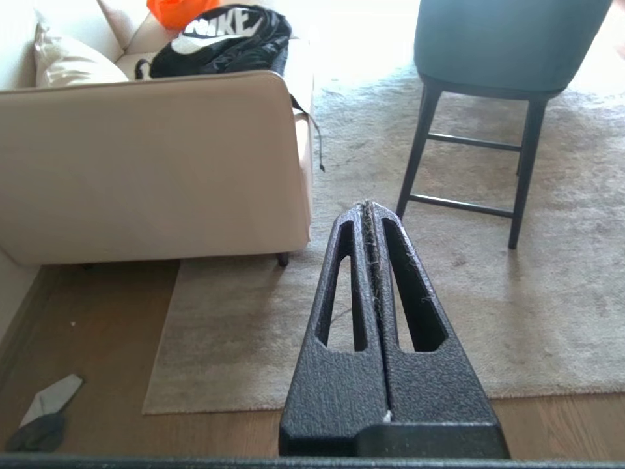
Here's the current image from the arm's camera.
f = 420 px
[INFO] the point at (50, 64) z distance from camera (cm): 104.6
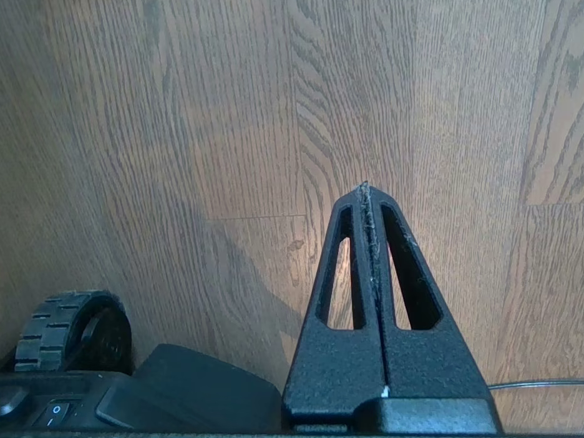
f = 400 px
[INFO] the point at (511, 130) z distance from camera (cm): 40.7
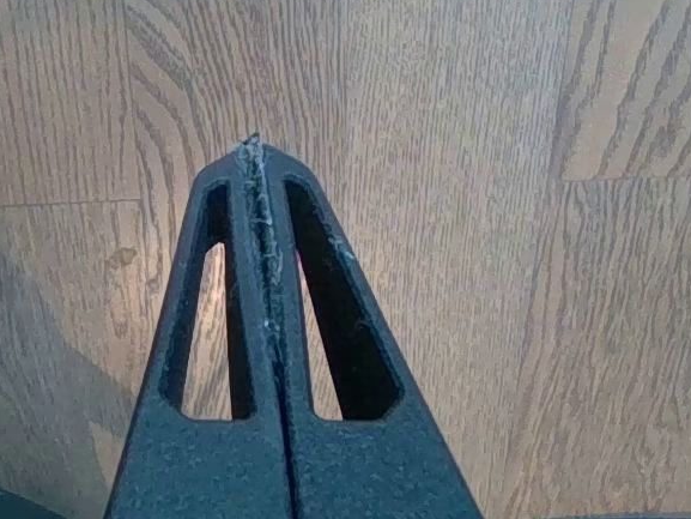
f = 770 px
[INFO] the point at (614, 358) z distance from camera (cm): 55.9
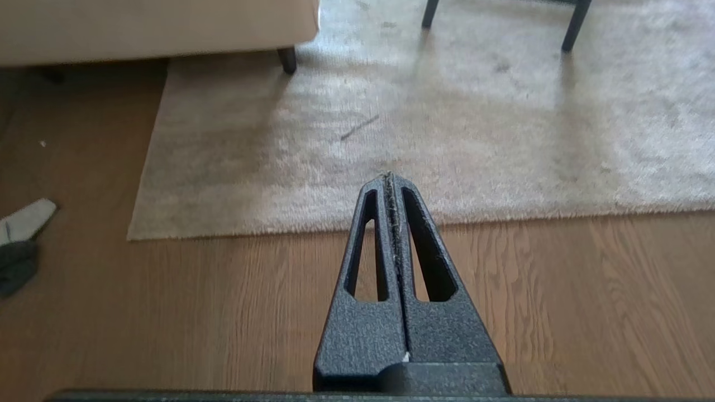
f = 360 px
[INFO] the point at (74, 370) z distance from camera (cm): 67.6
